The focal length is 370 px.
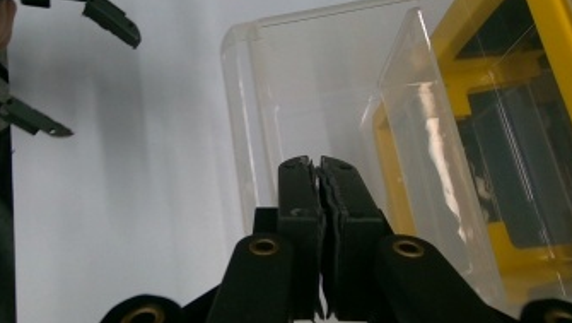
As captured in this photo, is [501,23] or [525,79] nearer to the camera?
[501,23]

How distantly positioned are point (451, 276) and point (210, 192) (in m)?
0.282

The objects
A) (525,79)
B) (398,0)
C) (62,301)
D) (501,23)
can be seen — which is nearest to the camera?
(398,0)

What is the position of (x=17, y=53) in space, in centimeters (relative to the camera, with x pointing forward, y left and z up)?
(35.8, 26.6, 10.7)

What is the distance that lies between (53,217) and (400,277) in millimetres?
342

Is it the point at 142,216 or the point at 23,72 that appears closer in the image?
the point at 142,216

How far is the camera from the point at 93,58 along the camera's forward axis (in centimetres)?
36.0

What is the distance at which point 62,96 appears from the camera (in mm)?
348

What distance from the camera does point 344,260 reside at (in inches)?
2.95

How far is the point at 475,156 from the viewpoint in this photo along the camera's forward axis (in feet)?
0.701

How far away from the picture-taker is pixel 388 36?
0.532 feet

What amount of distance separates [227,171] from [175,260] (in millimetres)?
88

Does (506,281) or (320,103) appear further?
(320,103)

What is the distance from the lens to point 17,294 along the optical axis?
0.990 ft

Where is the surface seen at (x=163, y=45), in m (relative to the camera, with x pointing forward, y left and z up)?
(0.365, 0.123, 0.116)

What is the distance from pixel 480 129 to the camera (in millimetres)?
215

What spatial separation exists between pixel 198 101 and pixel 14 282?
23.1 centimetres

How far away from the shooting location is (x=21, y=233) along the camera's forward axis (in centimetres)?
31.4

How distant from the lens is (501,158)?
209 millimetres

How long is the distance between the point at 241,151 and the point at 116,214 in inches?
9.21

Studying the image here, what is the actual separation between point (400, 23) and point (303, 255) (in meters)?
0.118

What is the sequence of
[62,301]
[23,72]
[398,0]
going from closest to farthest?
[398,0], [62,301], [23,72]

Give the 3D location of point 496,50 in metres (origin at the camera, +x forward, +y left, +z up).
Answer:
(0.196, -0.110, 0.058)
